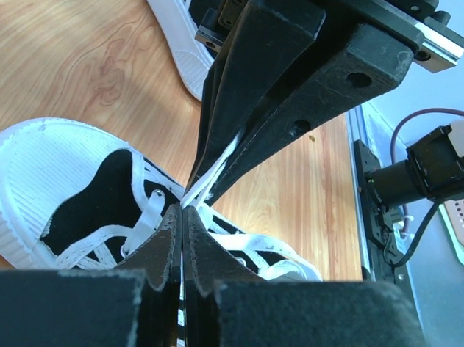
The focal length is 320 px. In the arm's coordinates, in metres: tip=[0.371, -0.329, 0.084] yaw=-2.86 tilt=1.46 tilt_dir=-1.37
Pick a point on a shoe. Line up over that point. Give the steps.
Shoe: pixel (55, 171)
Where the gripper would land: (116, 250)
Gap right in the image ≈ -0.054 m
Gap up in the image ≈ 0.019 m
Image right, in the arm's axes = (cos(yaw), sin(yaw)) = (cos(-2.86), sin(-2.86)) = (-0.961, -0.278)
Image up, in the arm's axes = (-sin(yaw), cos(yaw)) = (0.278, -0.961)
Move = gap right · image right + gap up · image up = -0.054 · (-0.961, -0.278) + 0.019 · (0.278, -0.961) = (0.057, -0.003) m
Goal = tip + move = (0.371, -0.329) + (0.057, -0.003) = (0.428, -0.332) m
Distance to move = √(0.057² + (-0.003)²) = 0.057 m
Lined up to begin with (within 0.02 m)? 0.057 ≥ 0.02, so no
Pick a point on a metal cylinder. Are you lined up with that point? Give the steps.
Metal cylinder: pixel (393, 180)
Where the gripper would land: (116, 250)
Gap right in the image ≈ 0.401 m
Gap up in the image ≈ 0.170 m
Image right, in the arm's axes = (cos(yaw), sin(yaw)) = (cos(-2.86), sin(-2.86)) = (-0.961, -0.278)
Image up, in the arm's axes = (-sin(yaw), cos(yaw)) = (0.278, -0.961)
Move = gap right · image right + gap up · image up = 0.401 · (-0.961, -0.278) + 0.170 · (0.278, -0.961) = (-0.338, -0.275) m
Goal = tip + move = (0.371, -0.329) + (-0.338, -0.275) = (0.033, -0.604) m
Distance to move = √((-0.338)² + (-0.275)²) = 0.436 m
Lined up (within 0.02 m)? 0.436 ≥ 0.02, so no
